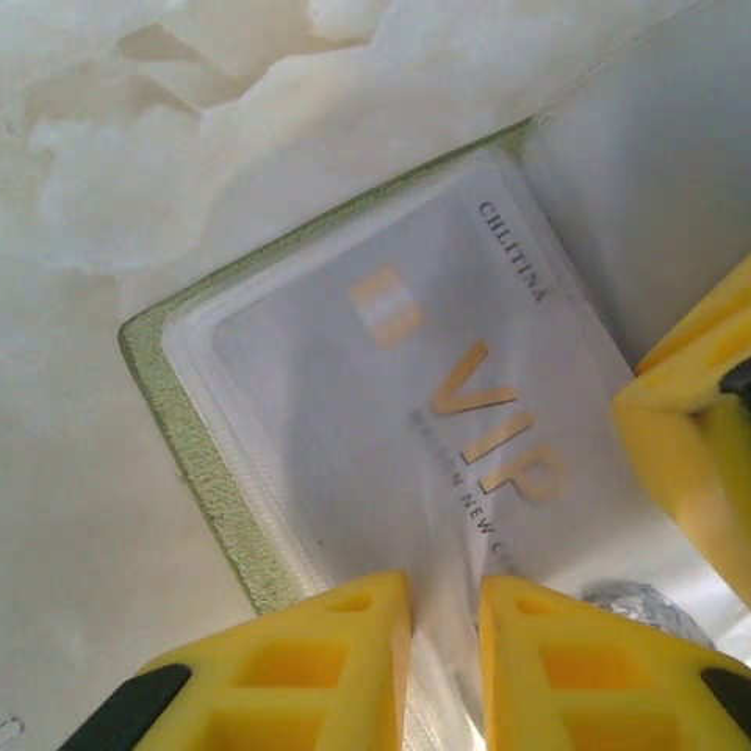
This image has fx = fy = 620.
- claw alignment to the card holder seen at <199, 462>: Left 0.04 metres / up 0.01 metres
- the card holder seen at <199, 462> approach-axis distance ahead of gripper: 0.02 metres
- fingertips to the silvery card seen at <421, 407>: 0.03 metres
